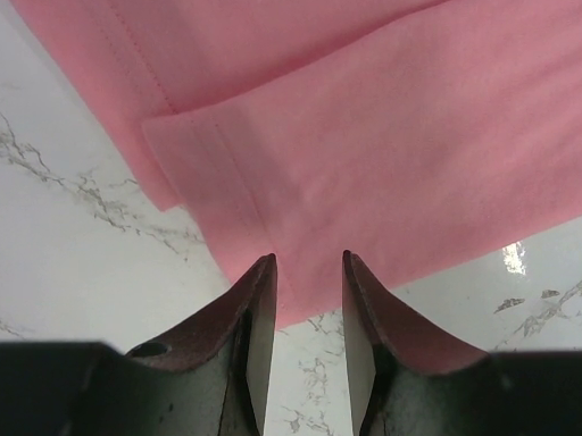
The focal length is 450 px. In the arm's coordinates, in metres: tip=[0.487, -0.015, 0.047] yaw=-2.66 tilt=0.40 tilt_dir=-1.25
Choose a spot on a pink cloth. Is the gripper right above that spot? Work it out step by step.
Pink cloth: at (417, 100)
Where the gripper would land: (302, 217)
Error right in the picture ≈ 0.041 m
Error up in the picture ≈ 0.046 m
Picture right, in the arm's axes = (cos(yaw), sin(yaw)) = (cos(-2.66), sin(-2.66)) = (-0.886, -0.463)
Picture up, in the arm's axes = (-sin(yaw), cos(yaw)) = (0.463, -0.886)
Move = error right × picture right + error up × picture up = 0.041 × (-0.886, -0.463) + 0.046 × (0.463, -0.886) = (-0.015, -0.060) m
Target = tip + move = (0.487, -0.015) + (-0.015, -0.060) = (0.472, -0.075) m
Distance to move = √((-0.015)² + (-0.060)²) = 0.062 m
Lined up (within 0.02 m)? 0.062 ≥ 0.02, so no
